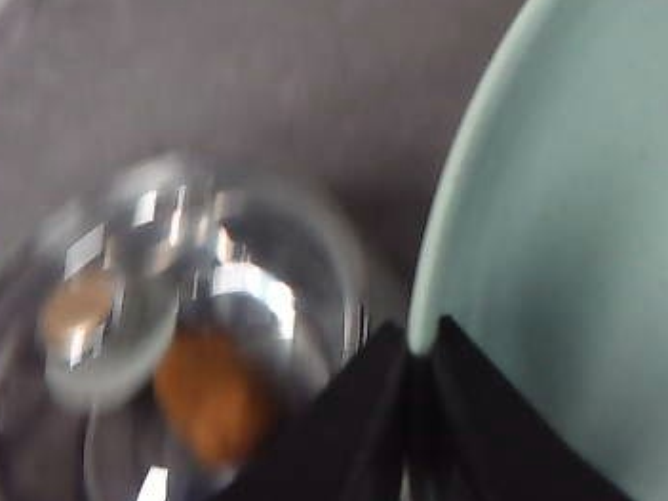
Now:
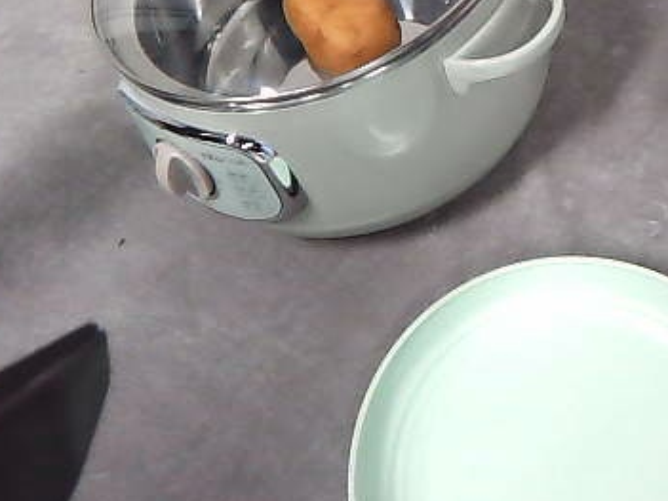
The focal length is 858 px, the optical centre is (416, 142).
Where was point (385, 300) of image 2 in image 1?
out of view
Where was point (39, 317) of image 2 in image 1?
out of view
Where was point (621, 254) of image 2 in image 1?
out of view
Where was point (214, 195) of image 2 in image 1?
out of view
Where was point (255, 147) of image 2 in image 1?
out of view
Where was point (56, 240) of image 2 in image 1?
out of view
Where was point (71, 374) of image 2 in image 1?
on the gripper
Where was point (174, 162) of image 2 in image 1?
out of view
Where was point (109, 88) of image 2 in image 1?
hidden
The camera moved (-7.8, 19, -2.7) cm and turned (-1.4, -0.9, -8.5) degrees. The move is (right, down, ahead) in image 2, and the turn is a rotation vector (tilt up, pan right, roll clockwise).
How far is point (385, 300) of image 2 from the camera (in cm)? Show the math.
Same point in image 1: out of view, so can't triangulate
Depth by eye: about 47.7 cm
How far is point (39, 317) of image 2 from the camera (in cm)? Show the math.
Same point in image 1: out of view, so can't triangulate
Depth by eye: about 52.6 cm
